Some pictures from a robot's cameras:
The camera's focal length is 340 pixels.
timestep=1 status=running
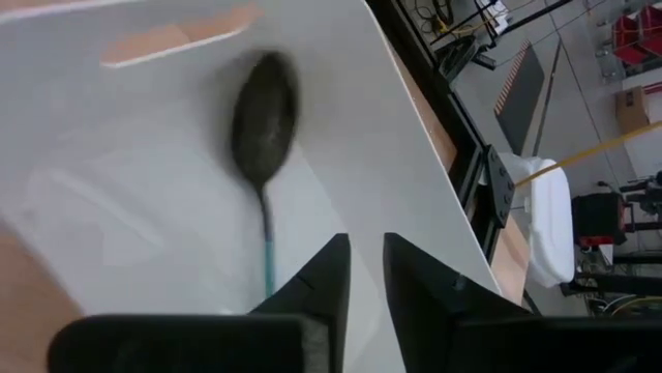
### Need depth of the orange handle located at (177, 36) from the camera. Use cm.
16.8

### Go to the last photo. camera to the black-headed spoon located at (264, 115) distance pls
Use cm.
15.9

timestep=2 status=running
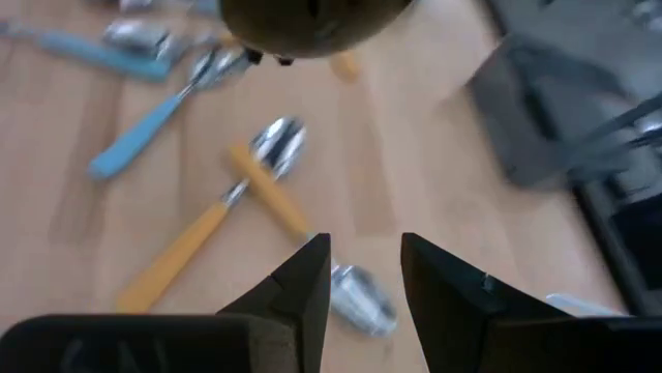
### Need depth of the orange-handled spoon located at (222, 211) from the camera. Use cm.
24.5

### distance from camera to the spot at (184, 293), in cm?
21.9

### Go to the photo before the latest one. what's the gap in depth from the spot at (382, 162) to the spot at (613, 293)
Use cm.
247.1

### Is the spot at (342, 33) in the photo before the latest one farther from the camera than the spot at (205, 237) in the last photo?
No.

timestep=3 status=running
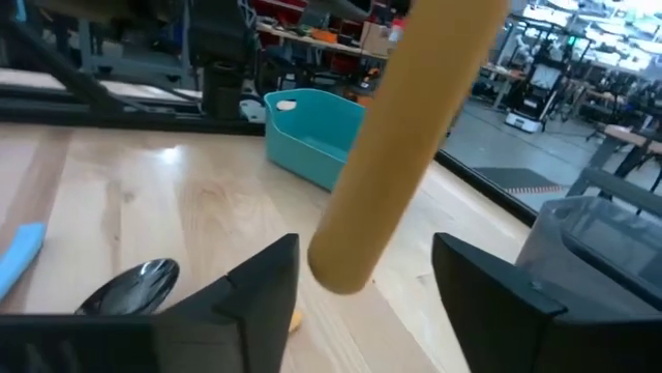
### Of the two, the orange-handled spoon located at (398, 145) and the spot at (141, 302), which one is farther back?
spot at (141, 302)

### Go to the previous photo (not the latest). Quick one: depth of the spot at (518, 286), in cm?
34.5

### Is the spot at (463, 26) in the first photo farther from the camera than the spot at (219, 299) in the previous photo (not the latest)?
Yes.

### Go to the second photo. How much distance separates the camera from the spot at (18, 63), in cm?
23.9

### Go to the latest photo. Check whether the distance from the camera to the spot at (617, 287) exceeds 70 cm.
No.

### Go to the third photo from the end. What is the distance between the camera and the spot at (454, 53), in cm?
31.1

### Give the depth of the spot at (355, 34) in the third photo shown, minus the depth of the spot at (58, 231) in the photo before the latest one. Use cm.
292.8

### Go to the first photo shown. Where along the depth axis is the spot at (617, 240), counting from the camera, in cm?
273.8

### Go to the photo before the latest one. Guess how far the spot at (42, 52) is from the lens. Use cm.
25.0

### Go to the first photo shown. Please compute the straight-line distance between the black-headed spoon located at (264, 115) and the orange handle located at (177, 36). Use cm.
6.3

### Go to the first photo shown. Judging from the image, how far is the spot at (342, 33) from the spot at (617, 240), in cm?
352.7

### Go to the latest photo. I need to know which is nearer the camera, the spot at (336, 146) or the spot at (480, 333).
spot at (480, 333)

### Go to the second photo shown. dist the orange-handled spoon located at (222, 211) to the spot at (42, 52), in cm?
18.3

